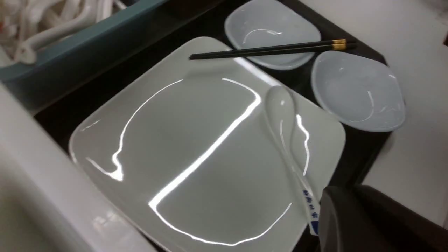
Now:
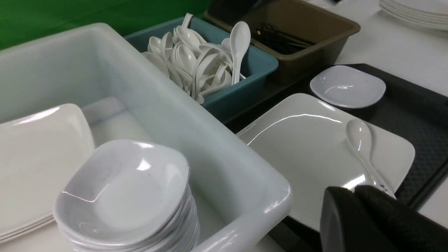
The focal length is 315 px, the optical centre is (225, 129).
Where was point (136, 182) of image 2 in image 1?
out of view
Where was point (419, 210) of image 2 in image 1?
hidden
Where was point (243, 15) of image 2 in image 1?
out of view
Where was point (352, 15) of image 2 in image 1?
out of view
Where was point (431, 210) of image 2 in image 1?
hidden
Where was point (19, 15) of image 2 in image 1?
out of view
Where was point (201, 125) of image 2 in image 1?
[4, 144]
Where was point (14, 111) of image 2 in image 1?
out of view
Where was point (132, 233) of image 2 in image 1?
out of view
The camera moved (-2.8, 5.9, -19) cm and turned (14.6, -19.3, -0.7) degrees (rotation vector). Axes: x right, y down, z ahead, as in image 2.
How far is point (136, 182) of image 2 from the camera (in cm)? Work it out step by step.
Same point in image 1: out of view, so can't triangulate
Depth ≈ 34.4 cm
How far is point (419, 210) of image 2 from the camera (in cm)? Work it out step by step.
Same point in image 1: hidden, so can't triangulate
Depth ≈ 44.5 cm
